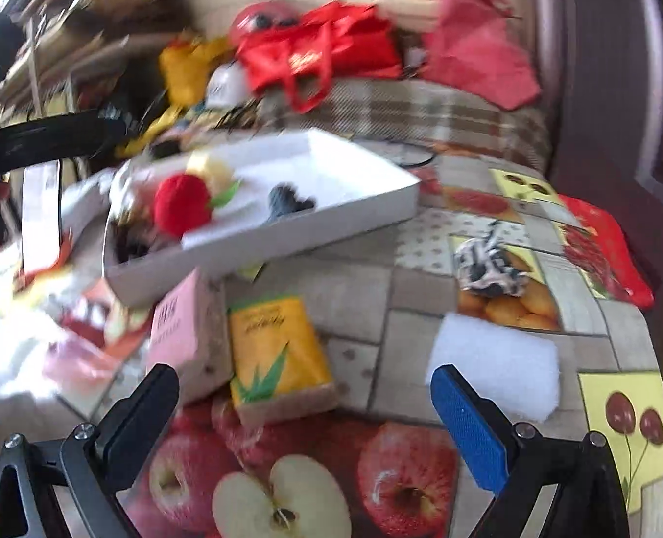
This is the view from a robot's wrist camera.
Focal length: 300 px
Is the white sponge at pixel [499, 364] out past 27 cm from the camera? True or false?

False.

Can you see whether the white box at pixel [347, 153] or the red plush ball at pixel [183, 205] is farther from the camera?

The white box is the more distant one.

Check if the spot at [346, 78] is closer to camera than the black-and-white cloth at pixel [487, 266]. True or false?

False.

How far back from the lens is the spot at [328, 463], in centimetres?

About 12.5 cm from the camera.

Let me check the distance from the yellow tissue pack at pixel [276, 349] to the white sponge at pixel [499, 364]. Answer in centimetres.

12.8 cm

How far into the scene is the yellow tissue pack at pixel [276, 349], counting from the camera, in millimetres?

The camera is 148 mm from the yellow tissue pack at pixel [276, 349].

